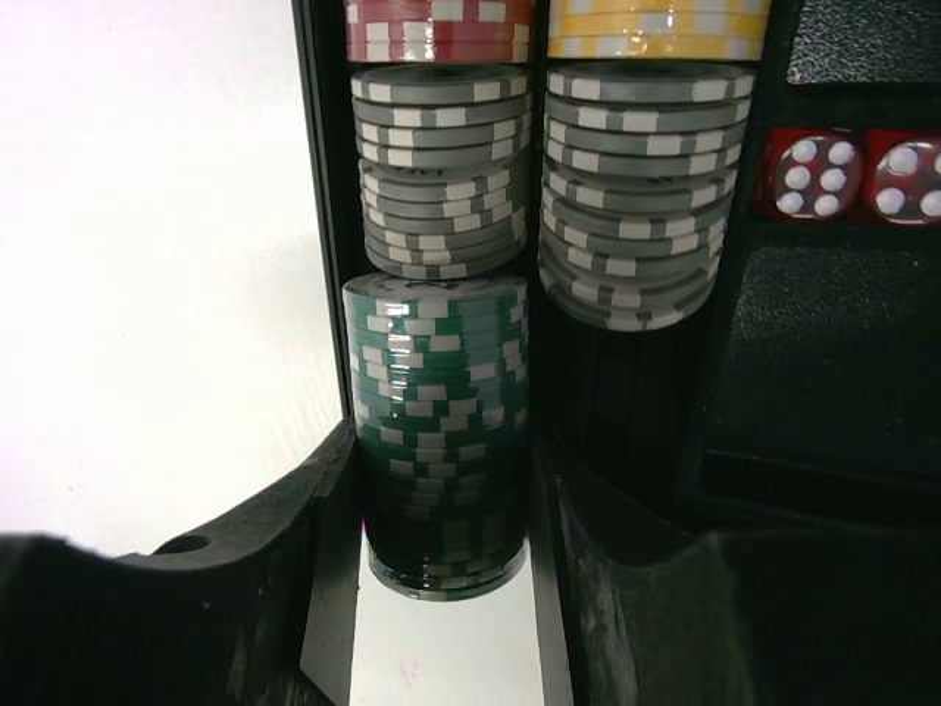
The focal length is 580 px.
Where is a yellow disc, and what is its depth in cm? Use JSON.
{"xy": [625, 22], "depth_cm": 9.5}
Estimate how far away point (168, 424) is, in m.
0.254
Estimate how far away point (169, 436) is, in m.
0.257
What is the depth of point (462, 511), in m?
0.123
